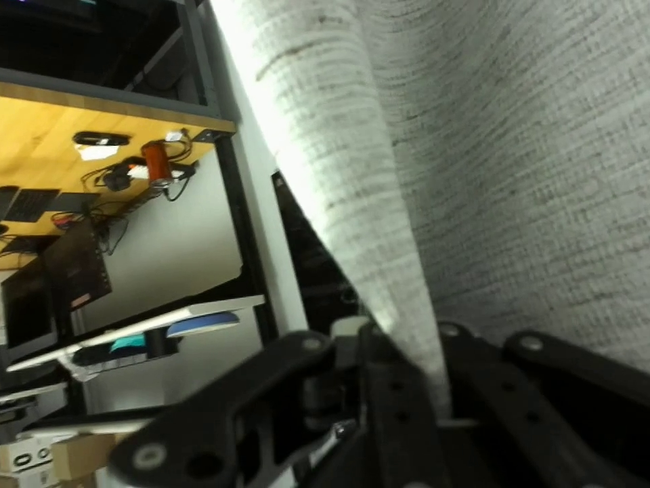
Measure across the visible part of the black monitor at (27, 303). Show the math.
Real span: about 41.3 cm
Opposite edges: (22, 267), (32, 339)
Apparent span = sqrt((32 - 22)^2 + (339 - 267)^2) = 73 px
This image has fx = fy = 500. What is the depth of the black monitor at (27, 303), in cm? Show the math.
Distance = focal length * real span / apparent span = 500 * 41.3 / 73 = 282.9 cm
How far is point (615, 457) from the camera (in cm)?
10.2
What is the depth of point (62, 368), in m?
2.988
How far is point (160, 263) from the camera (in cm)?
237.4
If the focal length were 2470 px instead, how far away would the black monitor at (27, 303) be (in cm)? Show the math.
Distance = focal length * real span / apparent span = 2470 * 41.3 / 73 = 1397.4 cm
